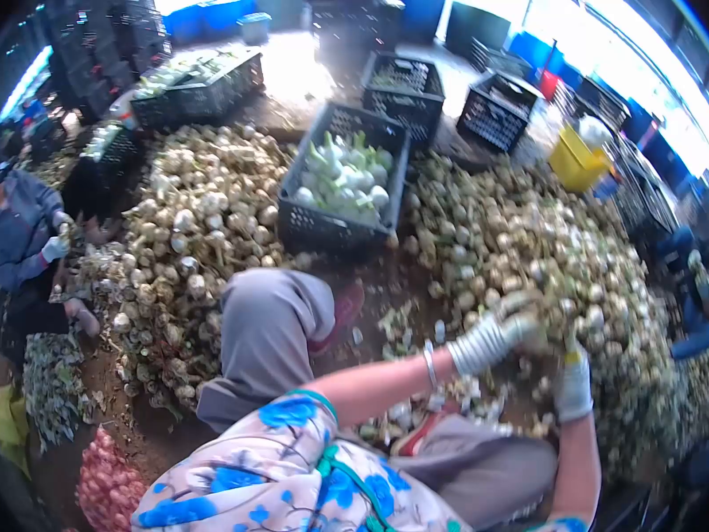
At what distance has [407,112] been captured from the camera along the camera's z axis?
106.3 cm

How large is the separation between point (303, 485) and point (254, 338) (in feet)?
0.64

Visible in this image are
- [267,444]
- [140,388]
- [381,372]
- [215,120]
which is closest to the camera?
[267,444]

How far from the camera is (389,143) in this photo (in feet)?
2.90

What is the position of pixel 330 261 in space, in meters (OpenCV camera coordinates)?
(-0.075, -0.013, 0.843)

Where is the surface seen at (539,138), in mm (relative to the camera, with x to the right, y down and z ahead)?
(1124, -784, 1242)

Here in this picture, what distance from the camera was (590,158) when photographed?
774 mm

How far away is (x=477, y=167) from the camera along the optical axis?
3.220 ft

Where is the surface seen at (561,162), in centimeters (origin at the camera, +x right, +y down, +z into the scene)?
(112.5, -56.8, 108.5)

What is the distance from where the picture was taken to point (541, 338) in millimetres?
282

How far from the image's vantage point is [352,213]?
2.503ft

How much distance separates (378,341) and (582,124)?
139.4 cm

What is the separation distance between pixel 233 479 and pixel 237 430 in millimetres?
87

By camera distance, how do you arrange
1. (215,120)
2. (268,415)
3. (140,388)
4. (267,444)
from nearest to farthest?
(267,444), (268,415), (140,388), (215,120)

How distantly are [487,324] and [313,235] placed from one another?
56.5cm

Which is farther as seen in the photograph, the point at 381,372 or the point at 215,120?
the point at 215,120

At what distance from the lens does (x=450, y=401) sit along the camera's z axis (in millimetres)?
668

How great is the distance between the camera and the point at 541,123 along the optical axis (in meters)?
1.41

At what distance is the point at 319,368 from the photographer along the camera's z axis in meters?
0.73

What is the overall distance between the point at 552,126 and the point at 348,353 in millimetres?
2081

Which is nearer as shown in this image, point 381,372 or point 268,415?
point 268,415

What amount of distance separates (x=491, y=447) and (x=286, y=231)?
723mm
